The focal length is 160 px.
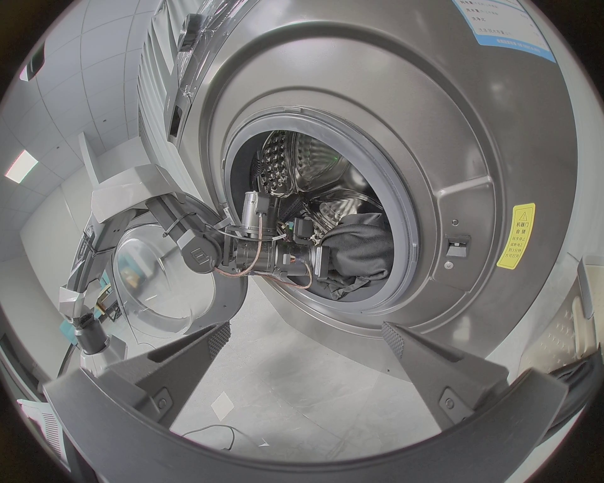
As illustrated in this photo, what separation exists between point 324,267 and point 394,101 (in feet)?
0.749

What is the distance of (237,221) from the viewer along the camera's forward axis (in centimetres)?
32.5

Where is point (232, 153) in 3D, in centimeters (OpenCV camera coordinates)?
(-9.9, -12.2, 20.1)

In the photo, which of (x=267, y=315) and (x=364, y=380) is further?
(x=267, y=315)

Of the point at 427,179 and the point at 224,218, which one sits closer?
the point at 427,179

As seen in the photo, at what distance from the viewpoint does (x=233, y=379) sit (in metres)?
0.486

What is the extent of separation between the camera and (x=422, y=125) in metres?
0.075

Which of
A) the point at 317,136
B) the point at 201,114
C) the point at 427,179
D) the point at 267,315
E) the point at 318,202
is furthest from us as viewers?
the point at 267,315

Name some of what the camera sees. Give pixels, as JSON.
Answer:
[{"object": "open door", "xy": [164, 276]}]

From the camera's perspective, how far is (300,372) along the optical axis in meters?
0.459

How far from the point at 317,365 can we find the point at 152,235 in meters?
0.604

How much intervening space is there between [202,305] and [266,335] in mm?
358

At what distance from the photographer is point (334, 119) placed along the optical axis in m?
0.107

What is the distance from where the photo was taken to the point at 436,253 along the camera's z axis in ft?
0.388

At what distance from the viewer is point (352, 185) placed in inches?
17.59

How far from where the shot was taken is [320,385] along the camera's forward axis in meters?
0.400

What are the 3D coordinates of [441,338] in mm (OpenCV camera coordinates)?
(185, 130, 156)

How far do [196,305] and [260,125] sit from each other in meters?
0.454
